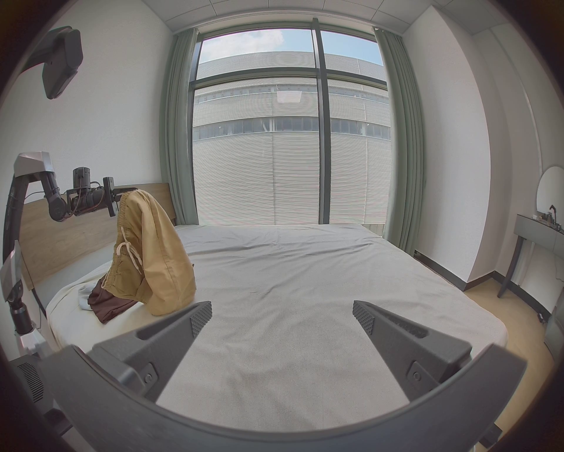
From the viewpoint of this photo, point column 199, row 237 is 1.1m away.
The image puts point column 302, row 280 at a depth of 0.6m.
Point column 417, row 220 sits 1.3m from the camera.
The direct distance between point column 332, row 222 and point column 417, row 220 works out to 0.9m.
